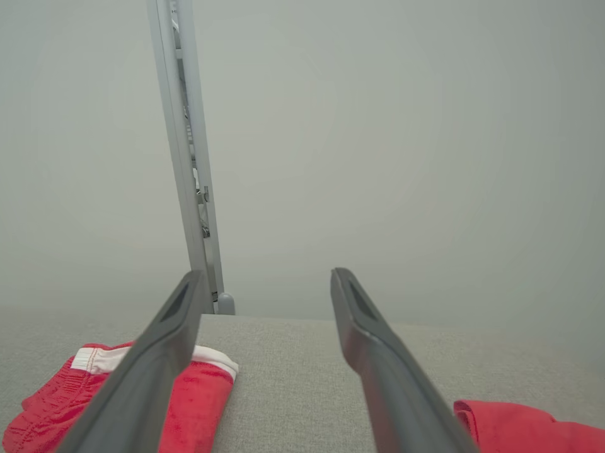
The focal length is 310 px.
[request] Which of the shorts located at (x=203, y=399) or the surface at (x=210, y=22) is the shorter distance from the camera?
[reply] The shorts located at (x=203, y=399) is closest.
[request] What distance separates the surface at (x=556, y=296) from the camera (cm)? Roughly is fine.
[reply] I'd say 66 cm.
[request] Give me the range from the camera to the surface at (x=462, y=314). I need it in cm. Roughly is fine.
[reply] About 68 cm from the camera.
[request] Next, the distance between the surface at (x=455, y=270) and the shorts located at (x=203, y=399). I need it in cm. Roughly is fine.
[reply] 57 cm or so.
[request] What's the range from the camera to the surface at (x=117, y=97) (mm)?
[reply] Roughly 621 mm from the viewpoint.
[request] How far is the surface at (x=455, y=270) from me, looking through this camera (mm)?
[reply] The camera is 661 mm from the surface at (x=455, y=270).
